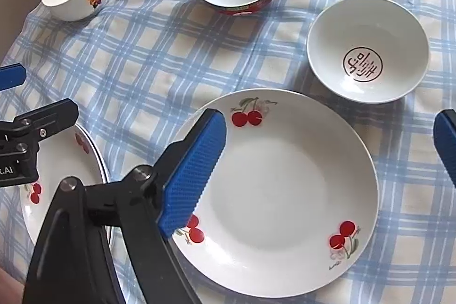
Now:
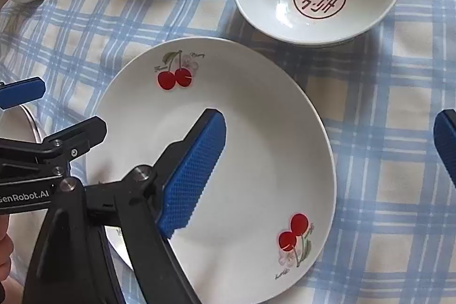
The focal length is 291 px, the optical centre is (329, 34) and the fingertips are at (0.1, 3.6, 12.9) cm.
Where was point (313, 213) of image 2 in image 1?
[359, 221]
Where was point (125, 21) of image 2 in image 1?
[192, 63]
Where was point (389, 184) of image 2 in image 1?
[409, 200]
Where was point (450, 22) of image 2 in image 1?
[454, 89]
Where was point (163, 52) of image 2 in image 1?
[240, 98]
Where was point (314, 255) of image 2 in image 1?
[360, 251]
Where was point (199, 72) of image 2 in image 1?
[269, 115]
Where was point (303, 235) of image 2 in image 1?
[350, 236]
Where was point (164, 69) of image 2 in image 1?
[239, 111]
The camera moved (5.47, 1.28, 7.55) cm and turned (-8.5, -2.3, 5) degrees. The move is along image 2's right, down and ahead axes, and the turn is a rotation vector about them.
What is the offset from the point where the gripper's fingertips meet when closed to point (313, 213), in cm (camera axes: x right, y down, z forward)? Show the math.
In image 1: (359, 221)
Lens distortion: too large to triangulate
Estimated depth ≈ 14.8 cm
Right of the camera ≈ -1.0 cm
Down from the camera ≈ 10.6 cm
Offset = (right, down, depth) − fingertips = (-1.0, 10.6, 14.8) − (0.1, 3.6, 12.9) = (-1.1, 7.0, 1.9) cm
Between the fingers? no
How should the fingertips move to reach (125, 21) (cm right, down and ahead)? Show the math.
In image 1: (192, 63)
Lens distortion: too large to triangulate
Estimated depth ≈ 22.2 cm
Right of the camera ≈ -19.1 cm
Down from the camera ≈ -1.2 cm
Offset = (right, down, depth) − fingertips = (-19.1, -1.2, 22.2) − (0.1, 3.6, 12.9) = (-19.2, -4.8, 9.3) cm
Between the fingers? no
